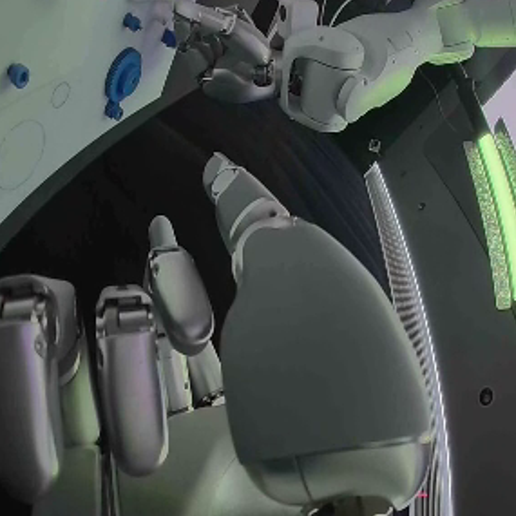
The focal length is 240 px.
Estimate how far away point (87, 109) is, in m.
0.237
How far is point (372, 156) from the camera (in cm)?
256.9
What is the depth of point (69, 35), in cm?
14.5
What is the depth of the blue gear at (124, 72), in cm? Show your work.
Actual span ≈ 7.5 cm
Opposite edges: (110, 116), (132, 49)
Span in pixels = √((132 − 110)² + (116 − 49)²) = 71 px
Distance = focal length × actual span ÷ span in pixels = 240 × 7.5 ÷ 71 = 25.4 cm
